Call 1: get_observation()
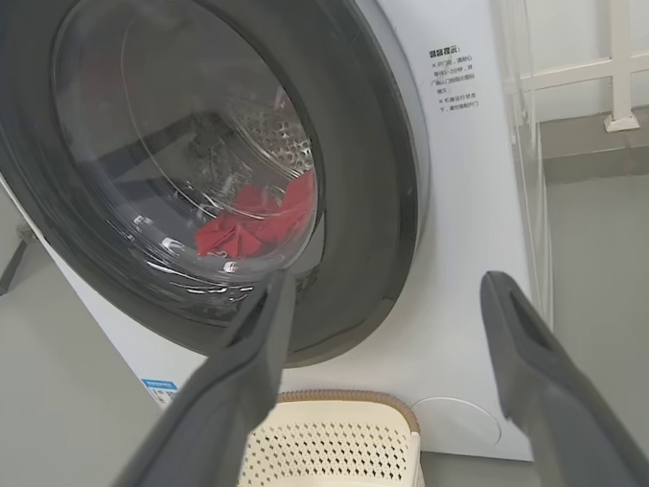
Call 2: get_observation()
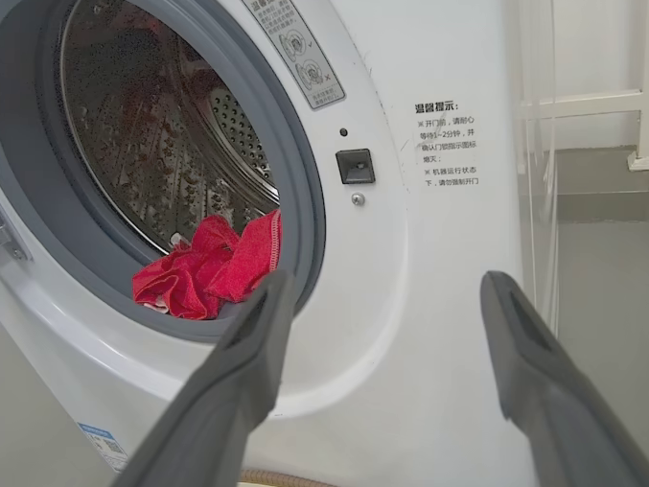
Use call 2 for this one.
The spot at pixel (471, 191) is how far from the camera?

0.228 metres

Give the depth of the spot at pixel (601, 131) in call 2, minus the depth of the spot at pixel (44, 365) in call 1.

-0.189 metres

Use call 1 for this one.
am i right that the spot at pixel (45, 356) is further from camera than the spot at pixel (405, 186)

yep

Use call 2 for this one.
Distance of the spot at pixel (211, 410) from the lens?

0.068 metres

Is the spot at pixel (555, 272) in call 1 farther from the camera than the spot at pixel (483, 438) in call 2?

yep

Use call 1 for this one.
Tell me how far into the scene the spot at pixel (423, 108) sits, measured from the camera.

0.329 metres

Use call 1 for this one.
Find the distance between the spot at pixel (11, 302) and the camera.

1.469 metres

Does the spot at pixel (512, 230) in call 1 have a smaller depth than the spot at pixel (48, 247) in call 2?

yep

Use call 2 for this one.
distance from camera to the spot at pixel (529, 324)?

0.081 metres

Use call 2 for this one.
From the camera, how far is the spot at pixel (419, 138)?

0.224 metres

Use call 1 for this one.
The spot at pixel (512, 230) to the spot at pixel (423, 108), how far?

0.118 metres

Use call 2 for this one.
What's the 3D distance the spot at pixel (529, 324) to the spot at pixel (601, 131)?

1.007 metres

